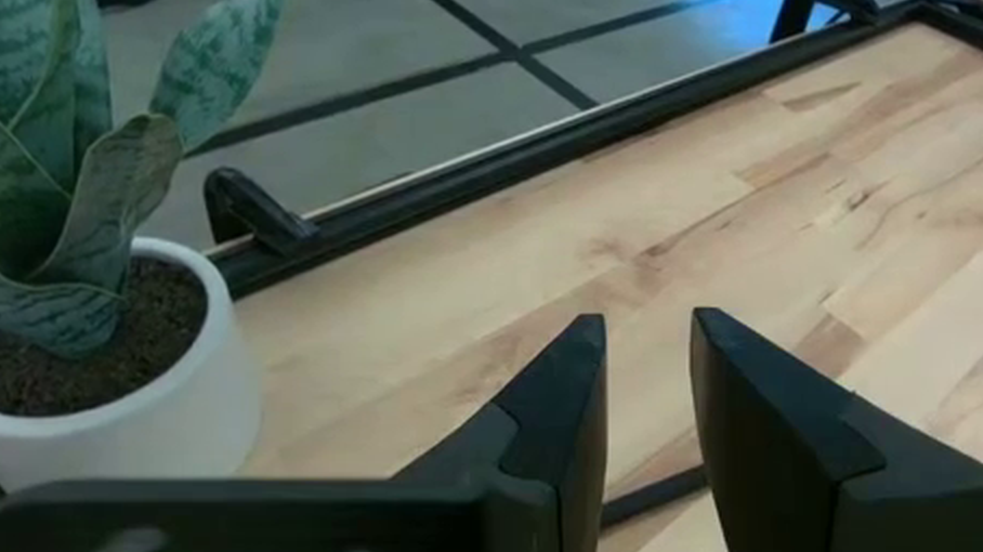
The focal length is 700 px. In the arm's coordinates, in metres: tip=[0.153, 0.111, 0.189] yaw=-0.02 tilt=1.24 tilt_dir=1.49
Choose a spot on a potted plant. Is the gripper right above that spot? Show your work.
Potted plant: at (33, 234)
Spot straight below the gripper: below the picture
Offset right in the picture ≈ -0.160 m
Offset up in the picture ≈ 0.080 m
Picture right, in the arm's axes = (cos(yaw), sin(yaw)) = (cos(-0.02), sin(-0.02)) = (1.000, -0.020)
Picture up, in the arm's axes = (-sin(yaw), cos(yaw)) = (0.020, 1.000)
Move = offset right × picture right + offset up × picture up = -0.160 × (1.000, -0.020) + 0.080 × (0.020, 1.000) = (-0.158, 0.083) m
Goal = tip + move = (0.153, 0.111) + (-0.158, 0.083) = (-0.005, 0.194) m
Length of the move = √((-0.158)² + 0.083²) = 0.178 m
Lined up (within 0.02 m)? 0.178 ≥ 0.02, so no
